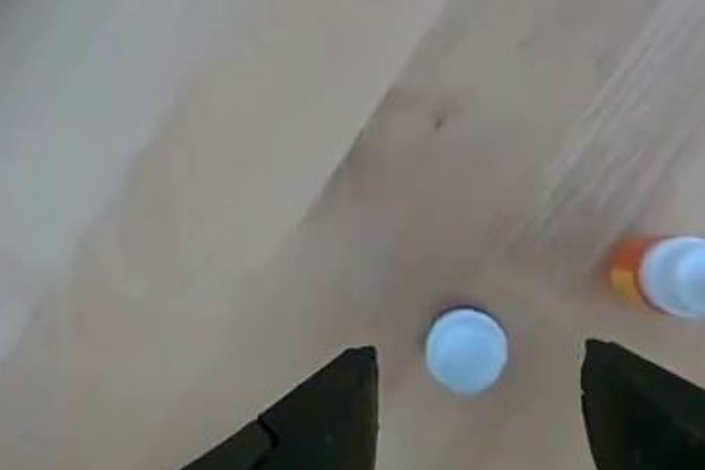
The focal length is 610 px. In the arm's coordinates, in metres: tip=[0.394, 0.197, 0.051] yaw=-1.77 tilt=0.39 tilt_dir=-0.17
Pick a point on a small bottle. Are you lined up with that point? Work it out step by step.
Small bottle: pixel (673, 273)
Going straight down, the gripper lands at: (468, 347)
Error right in the image ≈ 0.043 m
Error up in the image ≈ 0.016 m
Image right, in the arm's axes = (cos(yaw), sin(yaw)) = (cos(-1.77), sin(-1.77)) = (-0.198, -0.980)
Image up, in the arm's axes = (-sin(yaw), cos(yaw)) = (0.980, -0.198)
Move = error right * image right + error up * image up = 0.043 * (-0.198, -0.980) + 0.016 * (0.980, -0.198) = (0.007, -0.045) m
Target = tip + move = (0.394, 0.197) + (0.007, -0.045) = (0.401, 0.152) m
Distance to move = sqrt(0.007^2 + (-0.045)^2) = 0.046 m
Lined up (within 0.02 m)? 0.046 >= 0.02, so no
